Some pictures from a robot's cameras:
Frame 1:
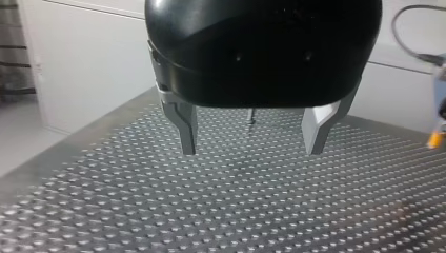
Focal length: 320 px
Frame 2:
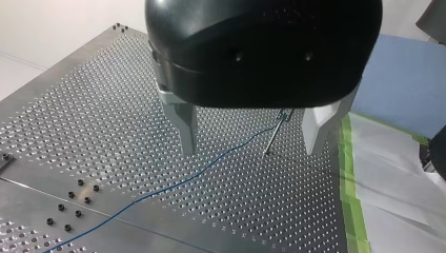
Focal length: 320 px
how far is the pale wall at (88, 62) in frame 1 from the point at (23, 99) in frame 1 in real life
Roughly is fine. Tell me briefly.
92 cm or so.

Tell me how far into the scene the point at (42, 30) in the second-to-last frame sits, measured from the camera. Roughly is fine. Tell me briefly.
152 cm, roughly.

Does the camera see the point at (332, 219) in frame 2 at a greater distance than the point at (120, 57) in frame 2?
No.

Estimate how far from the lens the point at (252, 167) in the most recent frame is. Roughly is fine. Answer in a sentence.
It's 75 cm away.

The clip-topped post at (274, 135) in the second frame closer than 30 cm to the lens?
No.

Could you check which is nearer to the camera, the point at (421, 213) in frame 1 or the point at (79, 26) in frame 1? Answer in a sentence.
I'd say the point at (421, 213) in frame 1.

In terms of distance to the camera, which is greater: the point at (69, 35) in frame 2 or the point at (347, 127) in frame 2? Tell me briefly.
The point at (69, 35) in frame 2, I'd say.

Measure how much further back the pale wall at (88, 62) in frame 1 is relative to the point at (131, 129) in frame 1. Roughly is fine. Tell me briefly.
by 95 cm

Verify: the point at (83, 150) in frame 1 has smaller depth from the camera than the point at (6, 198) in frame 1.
No.

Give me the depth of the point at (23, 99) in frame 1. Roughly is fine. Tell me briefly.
Looks like 212 cm.

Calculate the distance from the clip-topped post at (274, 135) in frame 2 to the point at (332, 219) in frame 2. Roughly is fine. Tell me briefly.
Looks like 23 cm.

